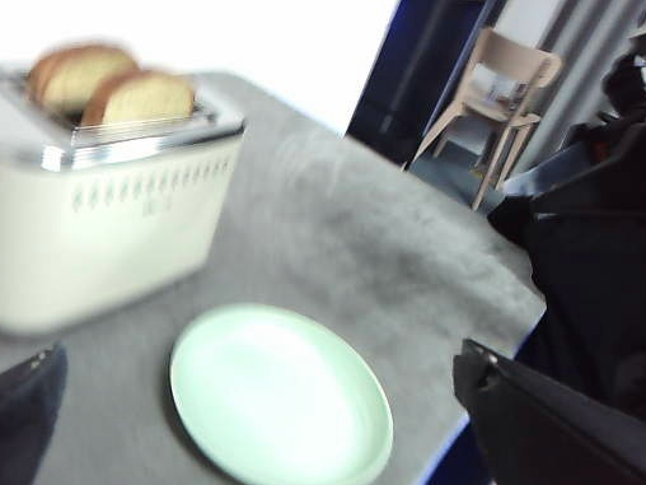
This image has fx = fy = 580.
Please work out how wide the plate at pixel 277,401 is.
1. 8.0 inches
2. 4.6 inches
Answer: 1
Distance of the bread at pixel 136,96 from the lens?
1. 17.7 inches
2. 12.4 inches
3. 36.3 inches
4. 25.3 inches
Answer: 1
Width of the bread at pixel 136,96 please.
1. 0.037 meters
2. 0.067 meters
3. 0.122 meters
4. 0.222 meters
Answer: 1
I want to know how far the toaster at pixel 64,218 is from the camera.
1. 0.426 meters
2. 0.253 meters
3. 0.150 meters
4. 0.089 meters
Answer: 1
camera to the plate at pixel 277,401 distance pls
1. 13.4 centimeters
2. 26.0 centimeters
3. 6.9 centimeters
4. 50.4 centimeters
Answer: 4
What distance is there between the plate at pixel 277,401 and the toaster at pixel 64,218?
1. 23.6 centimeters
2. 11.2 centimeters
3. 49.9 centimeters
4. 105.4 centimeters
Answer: 1
